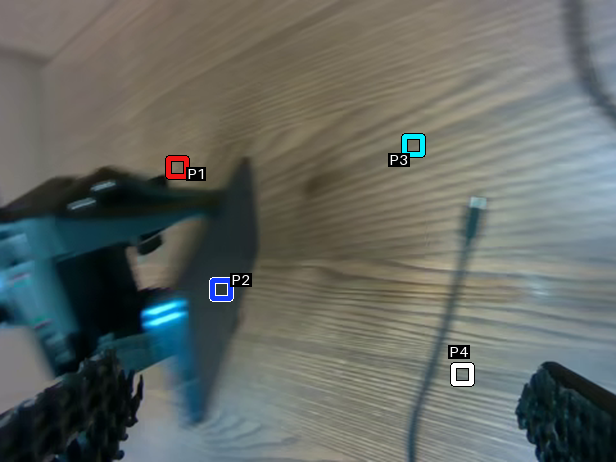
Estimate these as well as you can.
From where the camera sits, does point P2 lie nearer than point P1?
yes
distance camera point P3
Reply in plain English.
Looks like 0.292m.
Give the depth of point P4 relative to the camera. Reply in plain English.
0.273m or so.
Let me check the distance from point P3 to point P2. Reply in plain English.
They're about 0.168m apart.
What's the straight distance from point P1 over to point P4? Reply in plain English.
It's about 0.388m.
